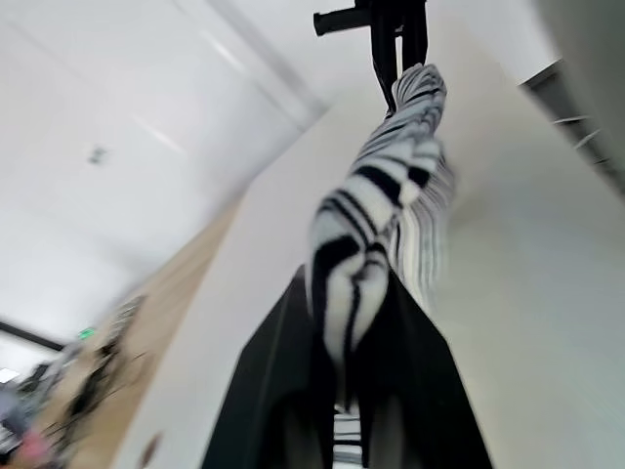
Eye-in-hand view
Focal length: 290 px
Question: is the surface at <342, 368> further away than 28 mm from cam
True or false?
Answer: True

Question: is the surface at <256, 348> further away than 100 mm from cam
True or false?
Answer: False

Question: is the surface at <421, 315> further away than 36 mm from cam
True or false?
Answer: True

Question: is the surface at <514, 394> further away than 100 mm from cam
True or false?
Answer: True

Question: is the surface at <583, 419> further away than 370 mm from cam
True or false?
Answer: False

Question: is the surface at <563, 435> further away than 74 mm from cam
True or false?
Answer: True

